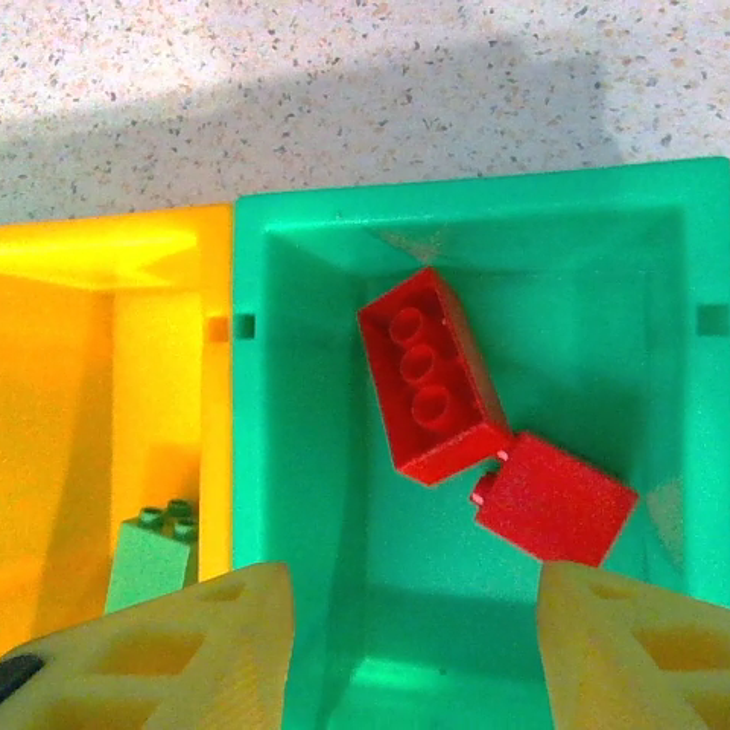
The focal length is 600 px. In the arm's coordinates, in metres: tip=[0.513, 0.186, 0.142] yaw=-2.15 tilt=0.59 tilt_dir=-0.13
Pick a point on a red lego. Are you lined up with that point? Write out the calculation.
Red lego: pixel (444, 425)
Where the gripper would land: (497, 504)
Error right in the image ~ -0.012 m
Error up in the image ~ 0.024 m
Image right, in the arm's axes = (cos(yaw), sin(yaw)) = (cos(-2.15), sin(-2.15)) = (-0.547, -0.837)
Image up, in the arm's axes = (-sin(yaw), cos(yaw)) = (0.837, -0.547)
Move = error right * image right + error up * image up = -0.012 * (-0.547, -0.837) + 0.024 * (0.837, -0.547) = (0.027, -0.003) m
Goal = tip + move = (0.513, 0.186) + (0.027, -0.003) = (0.540, 0.183) m
Length of the move = sqrt(0.027**2 + (-0.003)**2) = 0.027 m
Lined up (within 0.02 m)? 0.027 >= 0.02, so no
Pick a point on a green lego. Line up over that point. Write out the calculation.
Green lego: pixel (154, 563)
Where the gripper would land: (497, 504)
Error right in the image ~ -0.125 m
Error up in the image ~ -0.026 m
Image right, in the arm's axes = (cos(yaw), sin(yaw)) = (cos(-2.15), sin(-2.15)) = (-0.547, -0.837)
Image up, in the arm's axes = (-sin(yaw), cos(yaw)) = (0.837, -0.547)
Move = error right * image right + error up * image up = -0.125 * (-0.547, -0.837) + (-0.026) * (0.837, -0.547) = (0.047, 0.119) m
Goal = tip + move = (0.513, 0.186) + (0.047, 0.119) = (0.560, 0.305) m
Length of the move = sqrt(0.047**2 + 0.119**2) = 0.128 m
Lined up before moving (within 0.02 m)? 0.128 >= 0.02, so no
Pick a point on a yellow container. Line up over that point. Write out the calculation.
Yellow container: pixel (73, 353)
Where the gripper would land: (497, 504)
Error right in the image ~ -0.171 m
Error up in the image ~ 0.054 m
Image right, in the arm's axes = (cos(yaw), sin(yaw)) = (cos(-2.15), sin(-2.15)) = (-0.547, -0.837)
Image up, in the arm's axes = (-sin(yaw), cos(yaw)) = (0.837, -0.547)
Move = error right * image right + error up * image up = -0.171 * (-0.547, -0.837) + 0.054 * (0.837, -0.547) = (0.139, 0.114) m
Goal = tip + move = (0.513, 0.186) + (0.139, 0.114) = (0.652, 0.300) m
Length of the move = sqrt(0.139**2 + 0.114**2) = 0.180 m
Lined up before moving (within 0.02 m)? 0.180 >= 0.02, so no
